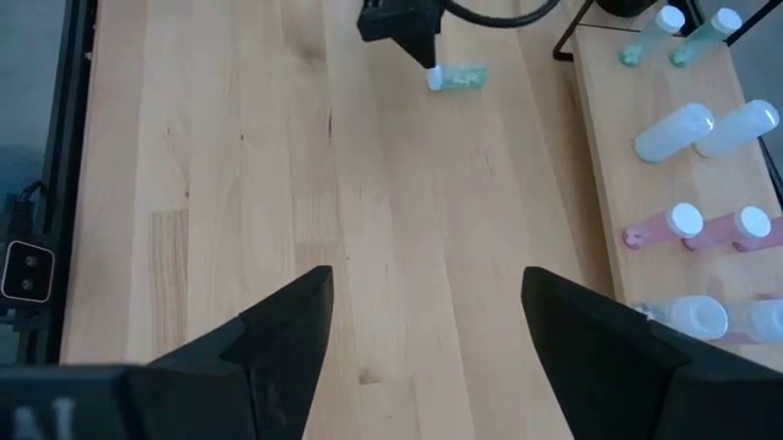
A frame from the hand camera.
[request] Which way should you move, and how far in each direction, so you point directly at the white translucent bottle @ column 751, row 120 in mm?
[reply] right: 322 millimeters, then up: 12 millimeters
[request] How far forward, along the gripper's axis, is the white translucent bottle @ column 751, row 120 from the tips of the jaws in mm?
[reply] approximately 281 millimeters
